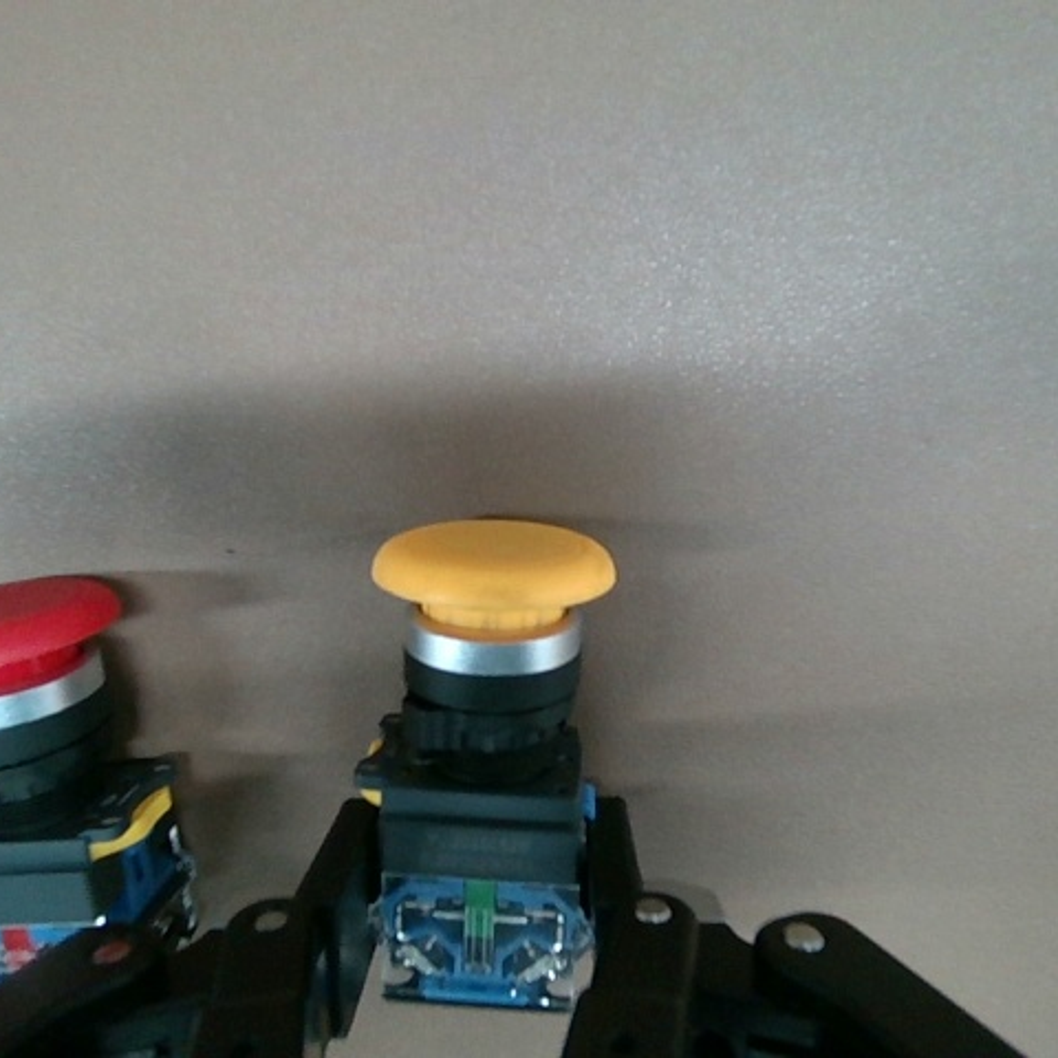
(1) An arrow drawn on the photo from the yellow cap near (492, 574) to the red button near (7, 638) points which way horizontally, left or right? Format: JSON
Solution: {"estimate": "left"}
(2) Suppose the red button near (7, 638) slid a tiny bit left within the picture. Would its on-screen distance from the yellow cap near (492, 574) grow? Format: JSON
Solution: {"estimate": "yes"}
